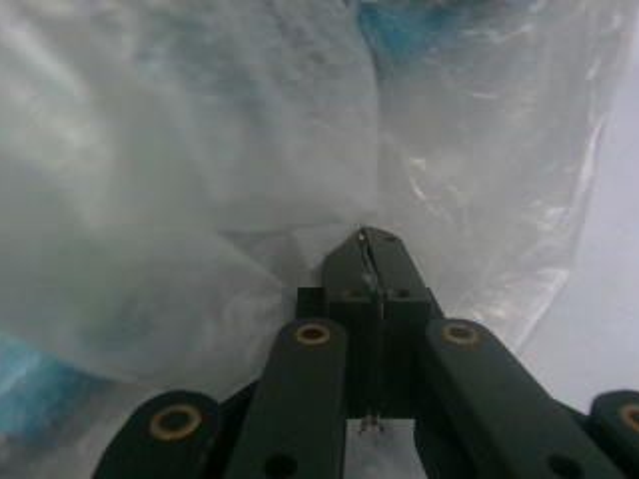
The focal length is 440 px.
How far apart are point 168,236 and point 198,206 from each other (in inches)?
0.45

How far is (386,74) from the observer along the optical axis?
136mm

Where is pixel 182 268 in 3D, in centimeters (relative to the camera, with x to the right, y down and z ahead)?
(-3.4, 0.7, 10.7)

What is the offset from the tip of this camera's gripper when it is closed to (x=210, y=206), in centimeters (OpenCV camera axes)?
(-3.8, -1.5, 0.5)

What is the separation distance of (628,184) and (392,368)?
3.78 inches

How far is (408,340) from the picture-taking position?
0.256 feet

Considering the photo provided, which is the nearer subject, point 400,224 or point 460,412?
point 460,412

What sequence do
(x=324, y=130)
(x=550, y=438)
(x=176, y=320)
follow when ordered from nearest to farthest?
1. (x=550, y=438)
2. (x=176, y=320)
3. (x=324, y=130)

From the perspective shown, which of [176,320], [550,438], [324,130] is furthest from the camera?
[324,130]

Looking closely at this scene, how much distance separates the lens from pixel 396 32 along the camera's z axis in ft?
0.460

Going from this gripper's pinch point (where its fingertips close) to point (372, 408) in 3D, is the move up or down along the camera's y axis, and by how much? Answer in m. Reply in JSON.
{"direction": "down", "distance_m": 0.025}

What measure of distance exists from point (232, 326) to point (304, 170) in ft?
0.152

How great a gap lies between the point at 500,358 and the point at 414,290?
0.83 inches

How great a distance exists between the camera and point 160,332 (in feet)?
0.338

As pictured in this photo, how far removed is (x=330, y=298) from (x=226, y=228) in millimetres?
46

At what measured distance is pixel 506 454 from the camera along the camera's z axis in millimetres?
48

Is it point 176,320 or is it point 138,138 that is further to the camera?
point 138,138

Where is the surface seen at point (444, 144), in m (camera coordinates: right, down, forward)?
(0.035, -0.027, 0.122)

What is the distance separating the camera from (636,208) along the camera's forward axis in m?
0.120

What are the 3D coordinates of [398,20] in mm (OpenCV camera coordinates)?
(26, -71, 141)

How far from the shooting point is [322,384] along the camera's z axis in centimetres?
6.0

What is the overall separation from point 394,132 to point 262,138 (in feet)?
0.126

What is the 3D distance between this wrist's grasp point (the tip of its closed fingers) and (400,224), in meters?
0.016

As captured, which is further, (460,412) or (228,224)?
(228,224)

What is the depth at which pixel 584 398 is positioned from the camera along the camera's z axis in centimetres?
9.2

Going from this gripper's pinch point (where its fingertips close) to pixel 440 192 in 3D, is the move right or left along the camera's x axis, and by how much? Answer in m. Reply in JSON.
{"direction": "right", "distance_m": 0.023}

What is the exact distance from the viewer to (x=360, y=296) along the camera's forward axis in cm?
8.0
